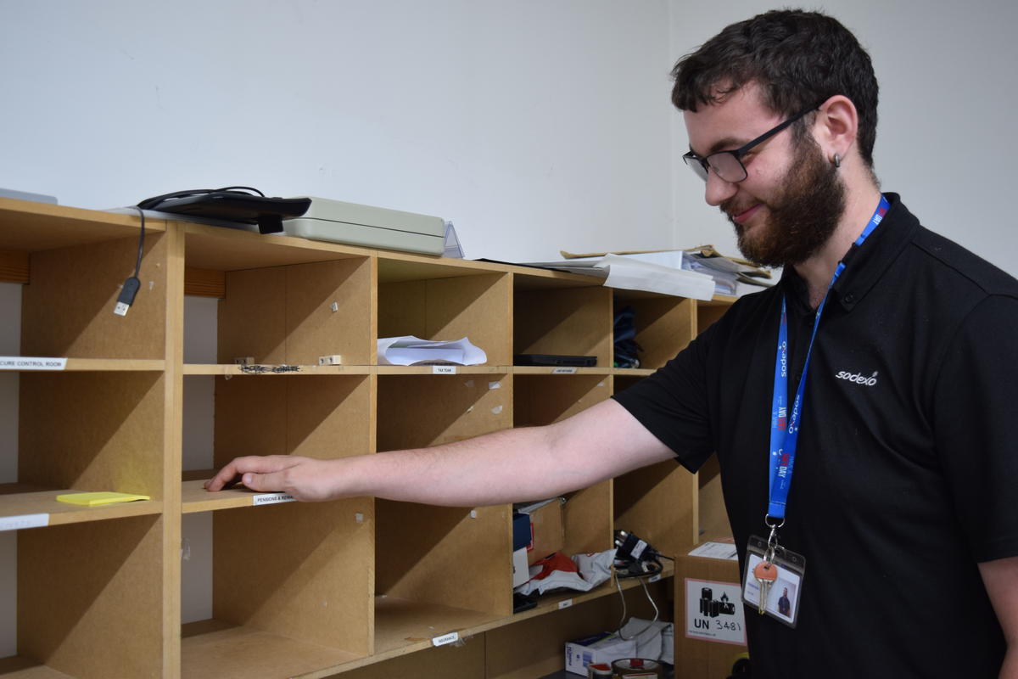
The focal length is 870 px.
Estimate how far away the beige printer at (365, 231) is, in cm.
177.8
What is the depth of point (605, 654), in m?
2.773
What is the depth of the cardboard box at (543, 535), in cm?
252.7
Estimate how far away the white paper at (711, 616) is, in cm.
257.4
